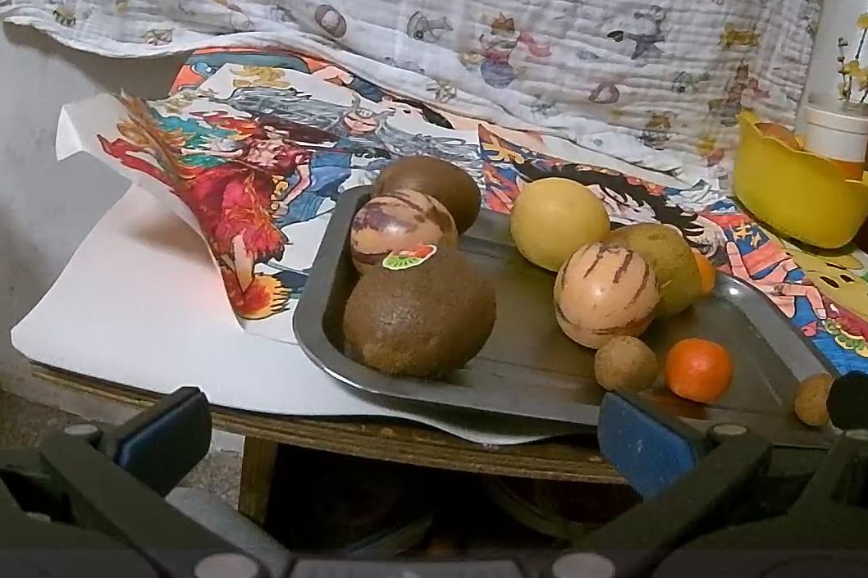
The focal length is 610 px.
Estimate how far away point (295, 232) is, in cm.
33.4
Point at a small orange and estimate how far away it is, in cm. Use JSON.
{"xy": [699, 369], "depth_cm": 25.2}
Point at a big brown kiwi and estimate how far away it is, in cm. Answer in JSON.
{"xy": [418, 313], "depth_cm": 21.7}
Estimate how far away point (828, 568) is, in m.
0.047
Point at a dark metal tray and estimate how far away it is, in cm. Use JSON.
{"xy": [530, 374], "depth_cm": 26.0}
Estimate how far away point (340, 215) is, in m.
0.337
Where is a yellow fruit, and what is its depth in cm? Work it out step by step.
Pixel: (560, 212)
Endpoints: (513, 245), (593, 193)
Size in pixels = √((593 - 513)² + (245 - 193)²) = 95 px
Real size ≈ 5.7 cm
Distance from the camera = focal length × real size / size in pixels = 610 × 5.7 / 95 = 36.6 cm
